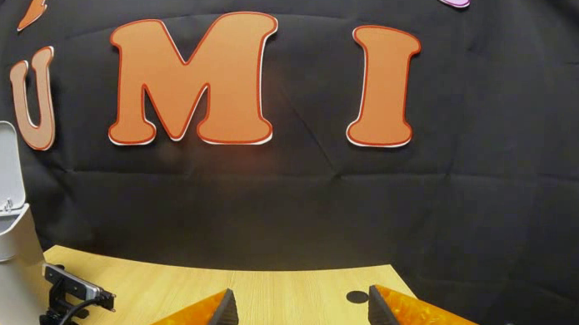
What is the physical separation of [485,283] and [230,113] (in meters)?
0.935

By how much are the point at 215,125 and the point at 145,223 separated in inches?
12.63

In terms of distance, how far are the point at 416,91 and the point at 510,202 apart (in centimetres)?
47.1

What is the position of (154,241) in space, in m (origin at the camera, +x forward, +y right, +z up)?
(0.570, -0.334, -0.218)

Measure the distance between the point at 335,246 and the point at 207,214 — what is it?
12.16 inches

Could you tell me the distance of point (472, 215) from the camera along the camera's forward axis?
0.578 meters

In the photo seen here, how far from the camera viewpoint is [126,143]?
19.21 inches

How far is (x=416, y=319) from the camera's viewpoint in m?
0.092

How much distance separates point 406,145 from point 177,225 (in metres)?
0.552

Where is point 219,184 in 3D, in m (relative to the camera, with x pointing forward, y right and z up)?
(0.533, -0.144, -0.052)

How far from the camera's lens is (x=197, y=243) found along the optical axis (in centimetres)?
57.8

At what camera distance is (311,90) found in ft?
1.624

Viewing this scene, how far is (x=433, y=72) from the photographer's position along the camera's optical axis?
503 mm

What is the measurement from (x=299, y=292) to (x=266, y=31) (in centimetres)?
62.9

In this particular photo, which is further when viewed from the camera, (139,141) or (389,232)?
(389,232)

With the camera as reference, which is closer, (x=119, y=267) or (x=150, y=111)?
(x=150, y=111)

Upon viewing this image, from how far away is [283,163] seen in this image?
529 mm

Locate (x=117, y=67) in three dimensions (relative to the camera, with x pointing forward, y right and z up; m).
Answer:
(0.449, -0.367, 0.235)

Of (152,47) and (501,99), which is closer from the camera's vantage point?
(152,47)

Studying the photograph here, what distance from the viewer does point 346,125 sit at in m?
0.518

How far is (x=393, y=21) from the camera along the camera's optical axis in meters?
0.472
